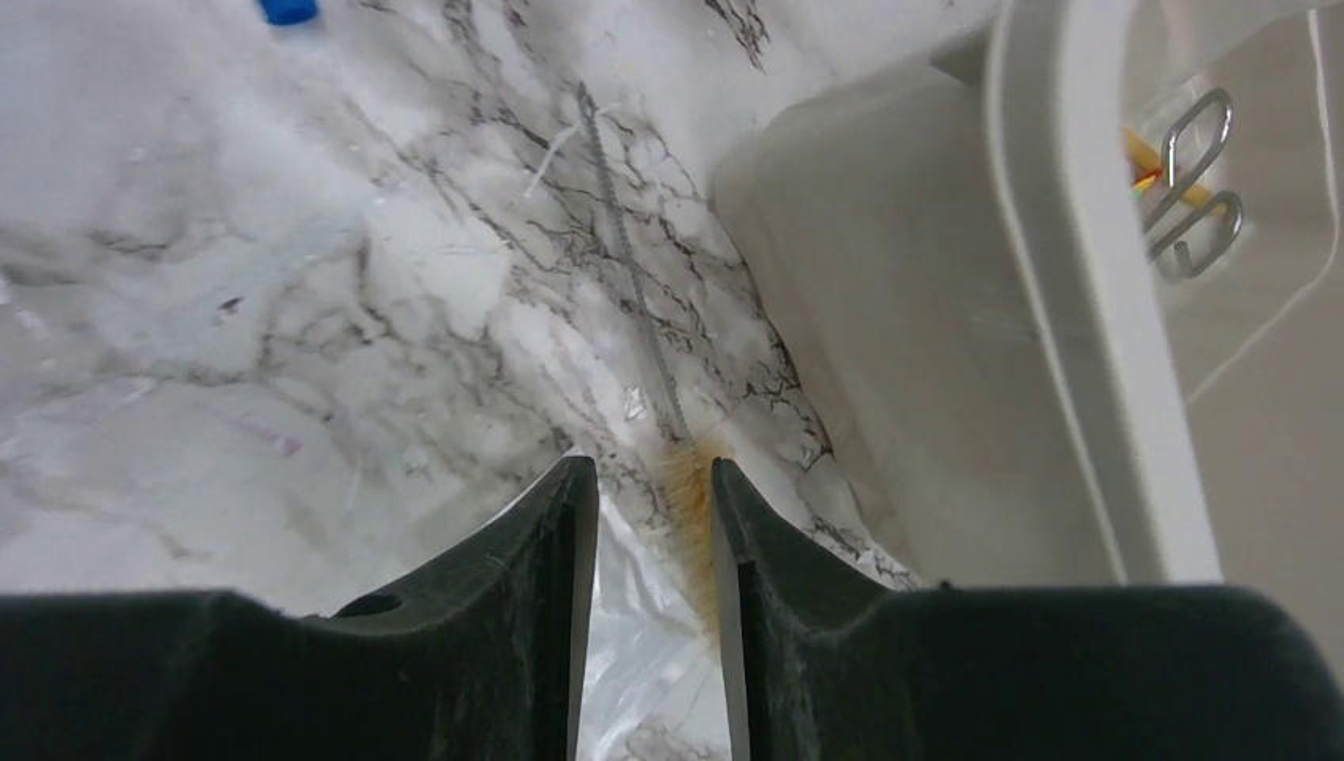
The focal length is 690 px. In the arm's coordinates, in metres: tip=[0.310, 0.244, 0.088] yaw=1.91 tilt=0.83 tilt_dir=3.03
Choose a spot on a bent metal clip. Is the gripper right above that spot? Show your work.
Bent metal clip: pixel (1198, 170)
Going straight down, the gripper lands at: (561, 415)
Gap right in the image ≈ 0.287 m
Gap up in the image ≈ 0.087 m
Image right, in the arm's axes = (cos(yaw), sin(yaw)) = (cos(1.91), sin(1.91)) = (-0.333, 0.943)
Image up, in the arm's axes = (-sin(yaw), cos(yaw)) = (-0.943, -0.333)
Move = gap right * image right + gap up * image up = 0.287 * (-0.333, 0.943) + 0.087 * (-0.943, -0.333) = (-0.178, 0.242) m
New position = tip + move = (0.310, 0.244) + (-0.178, 0.242) = (0.132, 0.486) m
Length of the move = sqrt((-0.178)^2 + 0.242^2) = 0.300 m
Lined up (within 0.02 m)? 0.300 >= 0.02, so no
